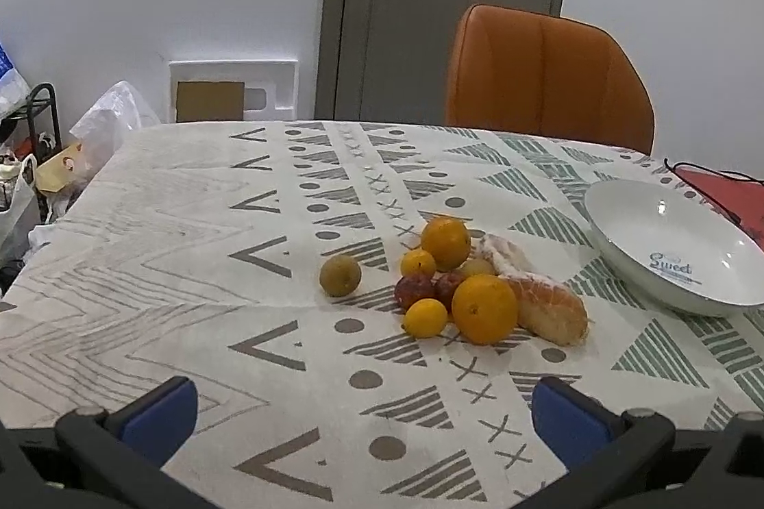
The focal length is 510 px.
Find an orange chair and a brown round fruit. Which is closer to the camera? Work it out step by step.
Orange chair: pixel (548, 77), depth ≈ 90.9 cm
Brown round fruit: pixel (340, 276), depth ≈ 33.2 cm
Depths: 33.2 < 90.9
Closer: brown round fruit
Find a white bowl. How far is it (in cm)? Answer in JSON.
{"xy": [709, 242], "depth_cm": 43.9}
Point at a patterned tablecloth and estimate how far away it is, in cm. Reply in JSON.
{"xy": [209, 242], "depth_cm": 37.0}
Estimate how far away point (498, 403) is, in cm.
27.3
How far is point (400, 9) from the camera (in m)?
1.65
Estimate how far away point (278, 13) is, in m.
1.59
